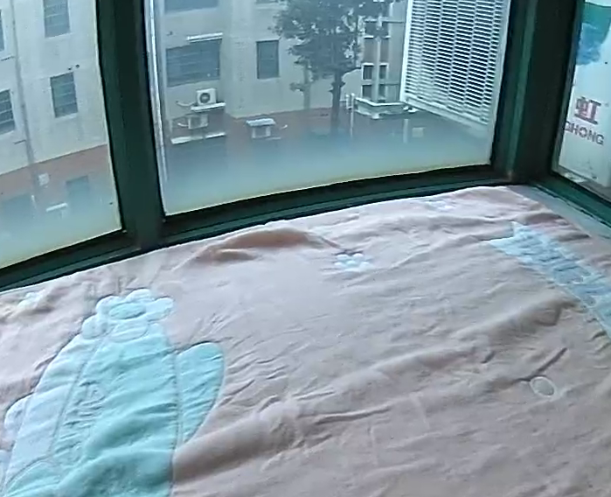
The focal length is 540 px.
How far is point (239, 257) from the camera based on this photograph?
63.9 centimetres

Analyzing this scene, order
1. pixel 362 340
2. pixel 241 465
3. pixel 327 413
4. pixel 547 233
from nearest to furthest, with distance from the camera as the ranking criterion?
pixel 241 465, pixel 327 413, pixel 362 340, pixel 547 233

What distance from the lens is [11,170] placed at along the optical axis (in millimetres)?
607

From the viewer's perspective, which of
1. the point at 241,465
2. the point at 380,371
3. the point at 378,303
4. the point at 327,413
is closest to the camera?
the point at 241,465

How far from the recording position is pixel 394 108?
804 mm

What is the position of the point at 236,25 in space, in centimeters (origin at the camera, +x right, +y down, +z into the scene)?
(-9.3, -29.1, 65.2)

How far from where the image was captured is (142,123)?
0.630 meters

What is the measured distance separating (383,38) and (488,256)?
0.356m

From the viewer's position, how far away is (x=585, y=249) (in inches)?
25.73

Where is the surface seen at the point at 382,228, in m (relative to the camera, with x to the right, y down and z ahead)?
(0.099, -0.027, 0.702)

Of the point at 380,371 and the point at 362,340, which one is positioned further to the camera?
the point at 362,340

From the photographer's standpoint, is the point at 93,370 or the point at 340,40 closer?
the point at 93,370

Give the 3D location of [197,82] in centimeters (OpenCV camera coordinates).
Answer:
(-14.0, -21.7, 66.3)

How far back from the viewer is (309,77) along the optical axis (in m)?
0.728

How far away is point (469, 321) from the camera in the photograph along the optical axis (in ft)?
1.669

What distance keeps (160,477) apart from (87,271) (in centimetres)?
35.3

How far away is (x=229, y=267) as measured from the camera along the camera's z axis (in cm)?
62.1

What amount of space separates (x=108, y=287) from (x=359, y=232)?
0.317 m

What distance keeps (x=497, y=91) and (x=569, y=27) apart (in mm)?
174

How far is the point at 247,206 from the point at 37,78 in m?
0.341

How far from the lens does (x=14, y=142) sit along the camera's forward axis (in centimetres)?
59.7

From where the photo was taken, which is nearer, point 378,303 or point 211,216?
point 378,303

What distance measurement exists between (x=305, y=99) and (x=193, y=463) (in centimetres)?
53.0
